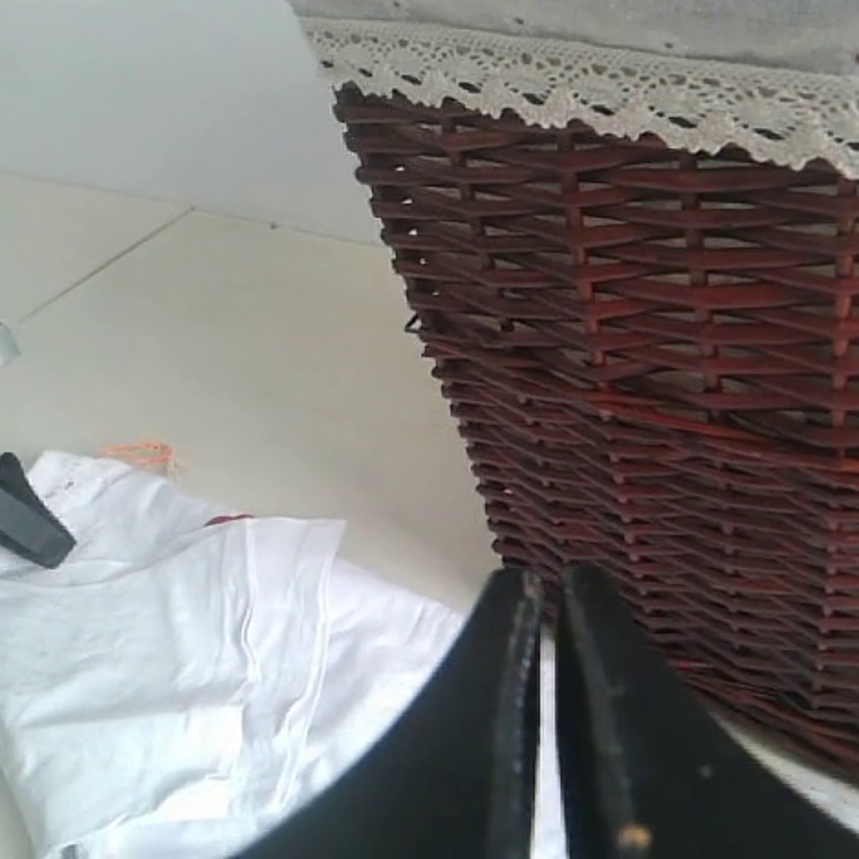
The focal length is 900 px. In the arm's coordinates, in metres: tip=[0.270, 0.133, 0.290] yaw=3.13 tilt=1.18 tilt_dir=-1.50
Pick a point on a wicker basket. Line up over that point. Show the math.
Wicker basket: at (825, 405)
Where the gripper would land: below the picture
Error right in the picture ≈ 0.069 m
Error up in the picture ≈ 0.134 m
Picture right, in the arm's axes = (cos(yaw), sin(yaw)) = (cos(3.13), sin(3.13)) = (-1.000, 0.012)
Picture up, in the arm's axes = (-sin(yaw), cos(yaw)) = (-0.012, -1.000)
Move = error right × picture right + error up × picture up = 0.069 × (-1.000, 0.012) + 0.134 × (-0.012, -1.000) = (-0.071, -0.133) m
Target = tip + move = (0.270, 0.133) + (-0.071, -0.133) = (0.199, 0.000) m
Distance to move = √((-0.071)² + (-0.133)²) = 0.151 m
Lined up before the move (within 0.02 m)? 0.151 ≥ 0.02, so no
